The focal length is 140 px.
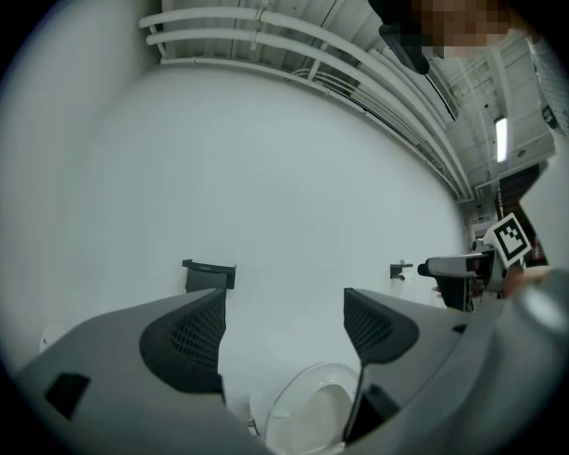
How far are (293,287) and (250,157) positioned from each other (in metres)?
0.637

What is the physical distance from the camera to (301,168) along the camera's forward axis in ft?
2.304

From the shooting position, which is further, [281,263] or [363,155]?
[363,155]

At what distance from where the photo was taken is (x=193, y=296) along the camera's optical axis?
64 millimetres

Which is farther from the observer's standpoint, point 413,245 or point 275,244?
point 413,245

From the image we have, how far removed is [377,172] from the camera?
3.038ft

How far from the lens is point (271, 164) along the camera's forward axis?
0.653 meters

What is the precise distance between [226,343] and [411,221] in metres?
1.543

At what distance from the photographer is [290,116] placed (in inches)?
30.25

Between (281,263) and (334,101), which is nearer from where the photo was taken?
(281,263)

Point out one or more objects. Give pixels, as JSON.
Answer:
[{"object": "raised white seat", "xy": [308, 419]}]

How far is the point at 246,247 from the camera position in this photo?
21.51 inches

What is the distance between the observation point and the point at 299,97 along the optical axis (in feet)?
2.788

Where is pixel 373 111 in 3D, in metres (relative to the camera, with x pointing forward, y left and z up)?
(1.039, -0.925, 1.194)

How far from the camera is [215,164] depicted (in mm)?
567

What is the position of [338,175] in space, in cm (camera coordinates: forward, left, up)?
(77.8, -32.5, 31.1)

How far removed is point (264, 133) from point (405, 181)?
135.5cm

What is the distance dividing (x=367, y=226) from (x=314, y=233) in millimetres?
378
